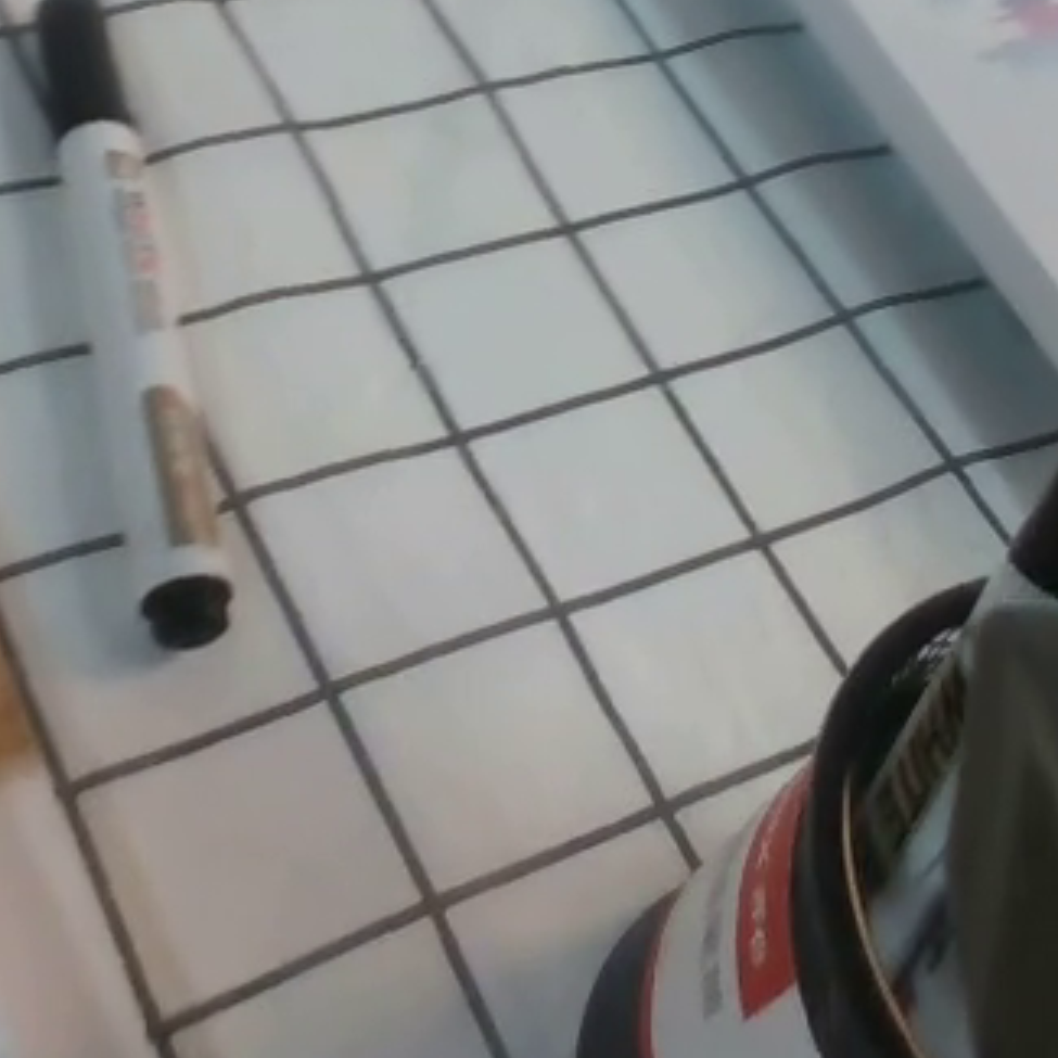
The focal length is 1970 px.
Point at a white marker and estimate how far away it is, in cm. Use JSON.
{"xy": [154, 444], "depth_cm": 33.9}
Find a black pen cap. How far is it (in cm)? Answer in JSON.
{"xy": [83, 86], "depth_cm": 38.4}
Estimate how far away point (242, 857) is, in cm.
31.5
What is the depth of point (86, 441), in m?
0.353
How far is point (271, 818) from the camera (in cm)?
31.9
